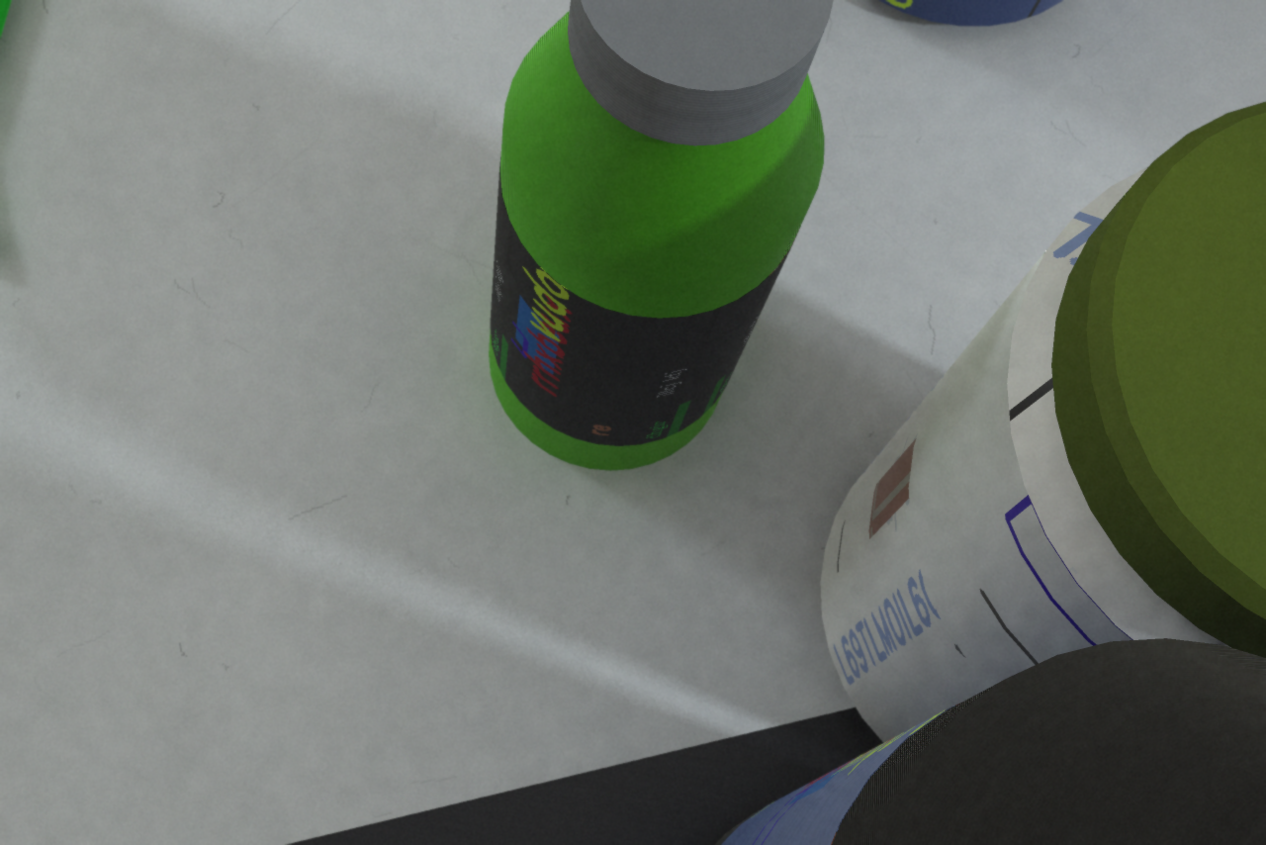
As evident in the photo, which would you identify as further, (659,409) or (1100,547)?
(659,409)

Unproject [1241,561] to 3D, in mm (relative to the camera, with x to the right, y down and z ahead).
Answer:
(62, 14, 169)

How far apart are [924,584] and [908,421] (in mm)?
34

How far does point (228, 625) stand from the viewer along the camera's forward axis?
11.21 inches

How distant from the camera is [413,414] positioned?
0.300 m

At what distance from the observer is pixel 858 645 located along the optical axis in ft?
0.889

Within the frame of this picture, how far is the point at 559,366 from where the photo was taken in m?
0.258

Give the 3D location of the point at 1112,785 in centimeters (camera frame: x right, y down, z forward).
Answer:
(3.8, 2.8, 13.0)

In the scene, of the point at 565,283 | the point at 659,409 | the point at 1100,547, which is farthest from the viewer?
the point at 659,409

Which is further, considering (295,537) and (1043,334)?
(295,537)

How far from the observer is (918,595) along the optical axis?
0.774 feet

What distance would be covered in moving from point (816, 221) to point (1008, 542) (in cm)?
13.3

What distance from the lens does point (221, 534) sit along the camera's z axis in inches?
11.40

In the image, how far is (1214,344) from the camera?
17.6 cm

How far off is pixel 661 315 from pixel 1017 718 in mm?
98

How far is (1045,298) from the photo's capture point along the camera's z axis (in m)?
0.196

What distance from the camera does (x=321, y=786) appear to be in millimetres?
278

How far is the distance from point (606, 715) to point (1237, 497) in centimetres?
14.0

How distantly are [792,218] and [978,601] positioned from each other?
56mm

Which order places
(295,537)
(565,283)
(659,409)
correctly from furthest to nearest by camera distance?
(295,537) > (659,409) > (565,283)

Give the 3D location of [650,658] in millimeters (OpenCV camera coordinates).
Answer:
(3, 41, 291)
